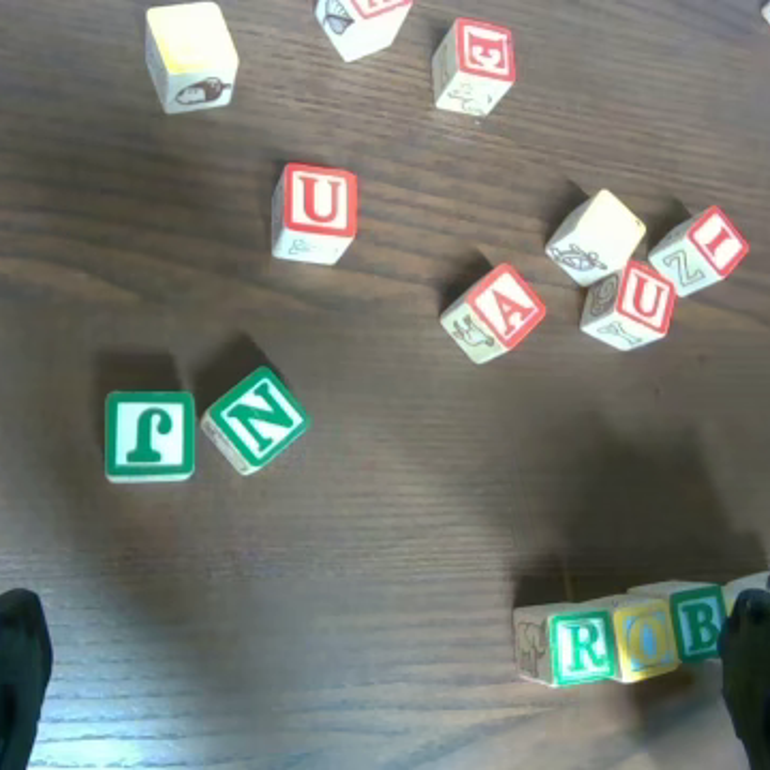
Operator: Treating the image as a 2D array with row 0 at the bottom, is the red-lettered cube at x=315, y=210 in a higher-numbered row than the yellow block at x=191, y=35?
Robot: no
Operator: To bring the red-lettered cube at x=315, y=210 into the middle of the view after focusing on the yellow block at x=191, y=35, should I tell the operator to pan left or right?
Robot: right
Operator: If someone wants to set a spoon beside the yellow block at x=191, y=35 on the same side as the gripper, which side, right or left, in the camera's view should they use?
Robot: right
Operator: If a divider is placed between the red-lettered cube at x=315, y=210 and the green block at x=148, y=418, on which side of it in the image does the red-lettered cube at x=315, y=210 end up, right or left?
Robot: right
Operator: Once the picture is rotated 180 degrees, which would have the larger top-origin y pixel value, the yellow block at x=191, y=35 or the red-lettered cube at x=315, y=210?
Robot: the yellow block
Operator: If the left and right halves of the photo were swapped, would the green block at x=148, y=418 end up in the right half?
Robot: yes
